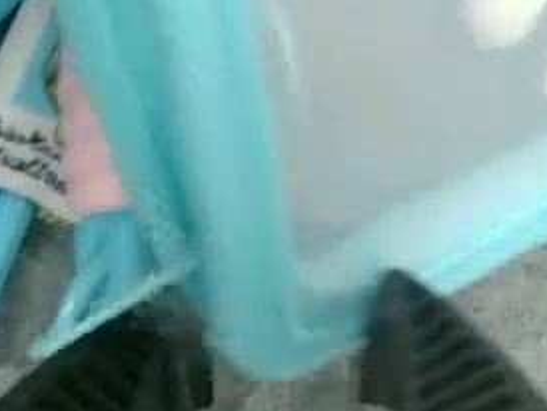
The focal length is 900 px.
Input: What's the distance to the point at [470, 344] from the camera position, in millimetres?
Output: Approximately 112 mm.
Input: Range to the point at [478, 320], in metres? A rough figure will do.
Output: Approximately 0.17 m.
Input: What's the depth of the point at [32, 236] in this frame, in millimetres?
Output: Approximately 131 mm.
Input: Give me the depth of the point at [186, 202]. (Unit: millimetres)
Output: Approximately 113 mm.
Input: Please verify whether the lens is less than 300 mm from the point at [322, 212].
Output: Yes.
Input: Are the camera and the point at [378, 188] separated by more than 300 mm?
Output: No.
